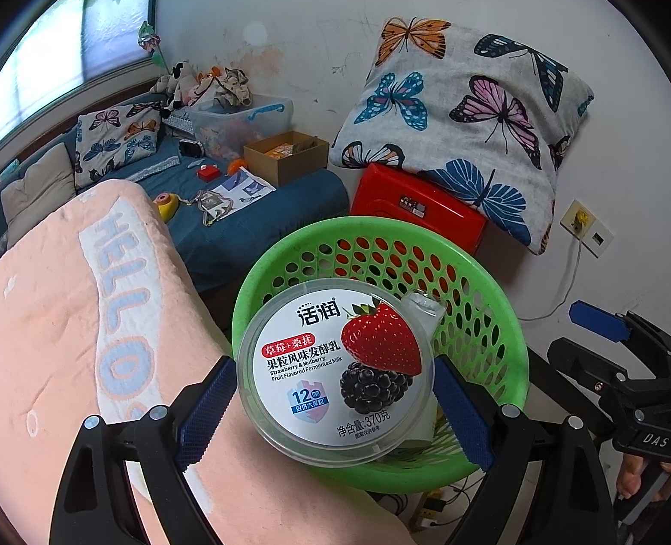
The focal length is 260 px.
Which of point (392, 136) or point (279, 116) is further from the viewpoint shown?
point (279, 116)

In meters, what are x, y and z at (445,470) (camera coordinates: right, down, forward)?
(0.073, 0.129, 0.127)

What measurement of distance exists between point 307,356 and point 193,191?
3.104 ft

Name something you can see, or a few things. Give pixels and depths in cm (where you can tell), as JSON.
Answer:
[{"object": "basket", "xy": [256, 287], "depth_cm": 21.3}, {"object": "round clear yogurt tub", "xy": [333, 372]}]

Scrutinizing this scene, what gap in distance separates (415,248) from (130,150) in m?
1.622

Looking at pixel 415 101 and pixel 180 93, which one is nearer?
pixel 415 101

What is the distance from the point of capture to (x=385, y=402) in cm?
9.8

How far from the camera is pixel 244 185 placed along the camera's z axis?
85.7 cm

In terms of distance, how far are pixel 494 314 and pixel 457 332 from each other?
6.4 centimetres

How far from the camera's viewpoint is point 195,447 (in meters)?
0.063

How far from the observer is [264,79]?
36.87 inches

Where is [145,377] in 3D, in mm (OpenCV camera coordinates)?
(-141, 75, 147)

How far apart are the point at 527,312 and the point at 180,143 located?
1656 millimetres

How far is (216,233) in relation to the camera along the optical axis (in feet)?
2.311

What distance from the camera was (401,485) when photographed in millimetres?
119

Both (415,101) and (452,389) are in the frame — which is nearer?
(452,389)

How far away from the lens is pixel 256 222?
2.472 ft

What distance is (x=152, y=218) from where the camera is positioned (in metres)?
0.286
